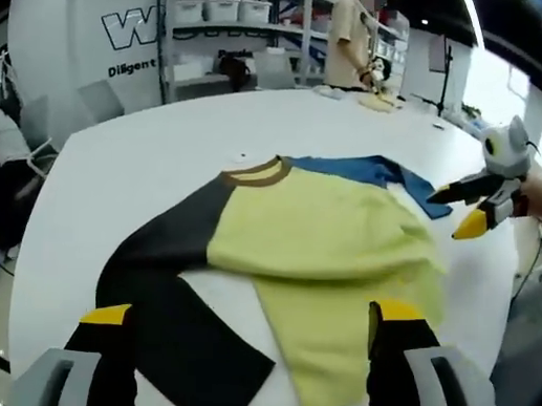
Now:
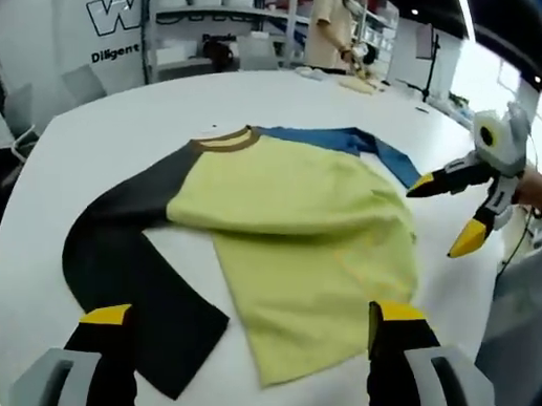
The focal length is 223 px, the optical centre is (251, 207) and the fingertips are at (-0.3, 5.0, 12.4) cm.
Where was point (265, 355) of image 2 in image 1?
[308, 393]
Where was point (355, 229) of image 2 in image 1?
[387, 272]
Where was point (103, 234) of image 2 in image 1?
[140, 277]
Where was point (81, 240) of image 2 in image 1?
[115, 280]
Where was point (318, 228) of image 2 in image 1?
[352, 272]
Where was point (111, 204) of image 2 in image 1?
[146, 243]
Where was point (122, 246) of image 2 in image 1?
[160, 289]
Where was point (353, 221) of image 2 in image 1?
[385, 266]
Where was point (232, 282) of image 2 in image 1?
[276, 328]
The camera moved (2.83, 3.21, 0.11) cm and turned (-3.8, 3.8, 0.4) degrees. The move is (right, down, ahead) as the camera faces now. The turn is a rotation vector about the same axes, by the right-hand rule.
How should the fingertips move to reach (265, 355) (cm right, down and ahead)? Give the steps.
Match in image 1: (308, 393)
Lens distortion: too large to triangulate
Depth: about 14.6 cm
Right of the camera: about 1.1 cm
Down from the camera: about 11.6 cm
Offset = (right, down, depth) - fingertips = (1.1, 11.6, 14.6) - (-0.3, 5.0, 12.4) = (1.4, 6.6, 2.2) cm
Would the fingertips close on that exact spot? no
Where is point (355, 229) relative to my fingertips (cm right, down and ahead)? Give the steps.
Match in image 1: (387, 272)
Lens distortion: too large to triangulate
Depth: about 22.0 cm
Right of the camera: about 11.2 cm
Down from the camera: about 2.3 cm
Offset = (right, down, depth) - fingertips = (11.2, 2.3, 22.0) - (-0.3, 5.0, 12.4) = (11.5, -2.7, 9.6) cm
Would the fingertips close on that exact spot? no
